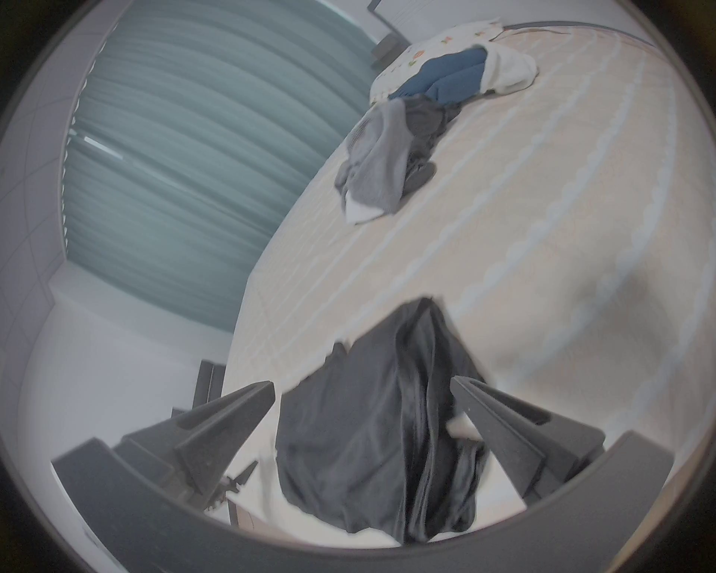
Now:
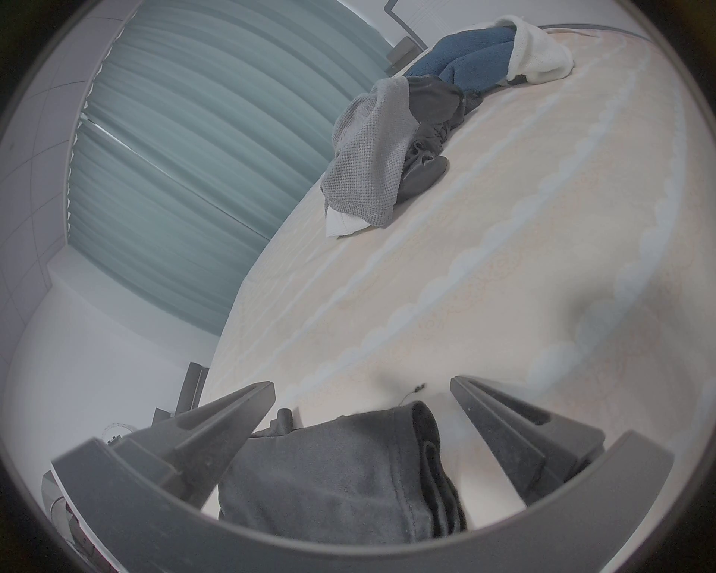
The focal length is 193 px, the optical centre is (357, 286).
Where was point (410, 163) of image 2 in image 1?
[410, 169]
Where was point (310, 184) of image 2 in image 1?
[308, 179]
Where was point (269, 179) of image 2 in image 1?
[267, 177]
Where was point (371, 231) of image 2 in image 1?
[384, 217]
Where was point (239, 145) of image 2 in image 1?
[236, 147]
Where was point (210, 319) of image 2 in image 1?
[220, 316]
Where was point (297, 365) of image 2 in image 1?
[340, 315]
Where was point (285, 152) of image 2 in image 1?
[281, 150]
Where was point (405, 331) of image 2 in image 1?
[417, 272]
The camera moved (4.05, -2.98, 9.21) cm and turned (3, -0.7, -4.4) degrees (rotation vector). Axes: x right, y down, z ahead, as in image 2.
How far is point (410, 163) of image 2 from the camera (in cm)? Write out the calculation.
Match in image 1: (410, 169)
Lens distortion: too large to triangulate
Depth by eye ≈ 17.3 cm
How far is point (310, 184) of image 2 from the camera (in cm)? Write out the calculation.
Match in image 1: (308, 179)
Lens distortion: too large to triangulate
Depth by eye ≈ 129.6 cm
